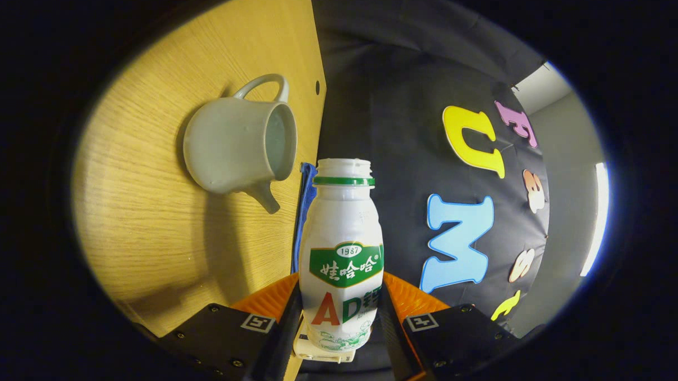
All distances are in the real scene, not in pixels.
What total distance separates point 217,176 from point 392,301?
5.39 inches

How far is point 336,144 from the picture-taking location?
0.562 meters

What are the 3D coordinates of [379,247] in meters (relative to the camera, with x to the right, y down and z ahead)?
(0.024, 0.039, 0.100)

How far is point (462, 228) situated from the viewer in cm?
45.5

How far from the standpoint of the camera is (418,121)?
0.530 m

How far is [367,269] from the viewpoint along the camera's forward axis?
9.3 cm

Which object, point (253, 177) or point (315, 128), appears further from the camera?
point (315, 128)

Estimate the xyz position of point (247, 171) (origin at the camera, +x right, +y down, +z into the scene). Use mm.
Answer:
(-50, -12, 88)

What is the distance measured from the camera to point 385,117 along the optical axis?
54.9cm

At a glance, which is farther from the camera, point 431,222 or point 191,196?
point 431,222

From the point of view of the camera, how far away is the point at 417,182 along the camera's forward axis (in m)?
0.499

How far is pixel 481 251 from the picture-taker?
438mm

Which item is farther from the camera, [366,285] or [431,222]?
[431,222]

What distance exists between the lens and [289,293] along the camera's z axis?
97mm

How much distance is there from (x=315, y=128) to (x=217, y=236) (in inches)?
18.04

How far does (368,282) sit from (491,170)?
0.679 m

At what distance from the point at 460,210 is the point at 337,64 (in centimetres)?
71.0
